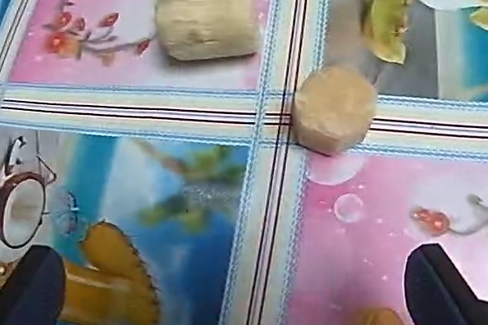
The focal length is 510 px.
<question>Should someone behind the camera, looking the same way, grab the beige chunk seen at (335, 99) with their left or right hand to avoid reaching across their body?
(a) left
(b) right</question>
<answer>b</answer>
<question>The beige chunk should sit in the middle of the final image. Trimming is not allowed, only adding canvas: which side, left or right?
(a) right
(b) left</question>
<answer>a</answer>
